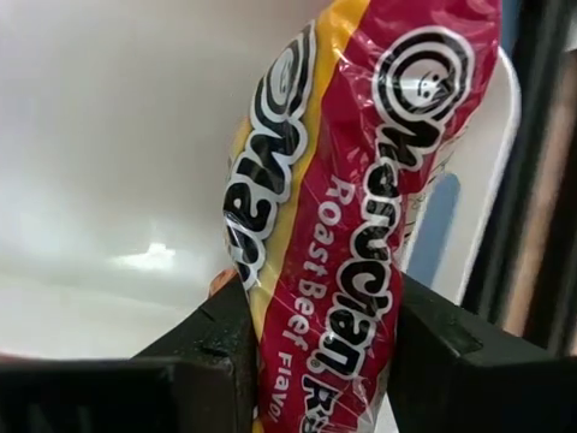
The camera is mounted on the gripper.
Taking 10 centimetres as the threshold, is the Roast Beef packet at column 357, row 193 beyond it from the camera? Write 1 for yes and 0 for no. 0
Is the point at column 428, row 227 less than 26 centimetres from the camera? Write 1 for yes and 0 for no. 1
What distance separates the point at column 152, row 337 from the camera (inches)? 7.3
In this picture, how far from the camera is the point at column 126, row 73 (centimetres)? 16.6
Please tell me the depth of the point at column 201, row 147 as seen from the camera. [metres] 0.177
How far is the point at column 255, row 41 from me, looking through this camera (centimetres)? 17.4
